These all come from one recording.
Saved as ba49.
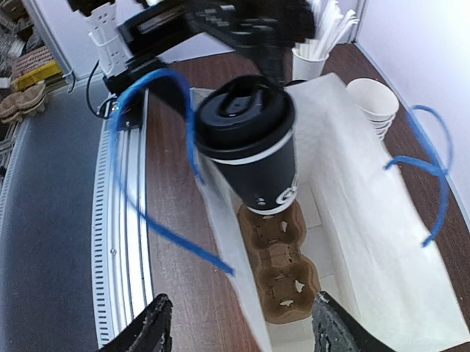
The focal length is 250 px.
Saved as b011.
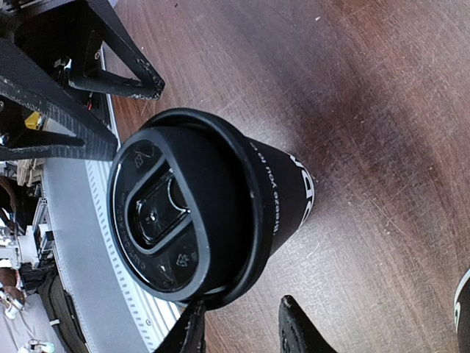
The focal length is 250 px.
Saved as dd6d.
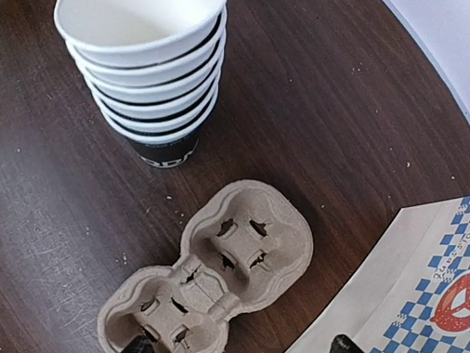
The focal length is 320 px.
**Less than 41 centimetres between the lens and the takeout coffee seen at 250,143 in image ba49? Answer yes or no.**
Yes

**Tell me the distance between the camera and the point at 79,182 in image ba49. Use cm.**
50.4

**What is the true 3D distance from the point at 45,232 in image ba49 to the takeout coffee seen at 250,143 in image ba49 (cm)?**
55.0

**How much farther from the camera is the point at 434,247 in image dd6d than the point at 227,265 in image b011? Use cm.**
15.6

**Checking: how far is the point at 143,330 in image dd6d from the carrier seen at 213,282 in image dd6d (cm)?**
9.7

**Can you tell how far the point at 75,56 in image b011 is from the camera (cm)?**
12.8

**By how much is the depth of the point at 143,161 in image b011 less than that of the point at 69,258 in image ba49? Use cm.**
32.1

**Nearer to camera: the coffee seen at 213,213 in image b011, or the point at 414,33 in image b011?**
coffee seen at 213,213 in image b011

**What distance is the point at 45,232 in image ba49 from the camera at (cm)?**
44.4

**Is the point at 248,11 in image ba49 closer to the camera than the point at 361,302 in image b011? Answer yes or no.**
Yes

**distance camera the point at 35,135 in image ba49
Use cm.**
59.0

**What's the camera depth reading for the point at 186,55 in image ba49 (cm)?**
72.0

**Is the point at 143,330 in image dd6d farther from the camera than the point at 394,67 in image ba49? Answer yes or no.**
No

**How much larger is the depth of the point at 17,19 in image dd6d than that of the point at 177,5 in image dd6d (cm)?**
17.8

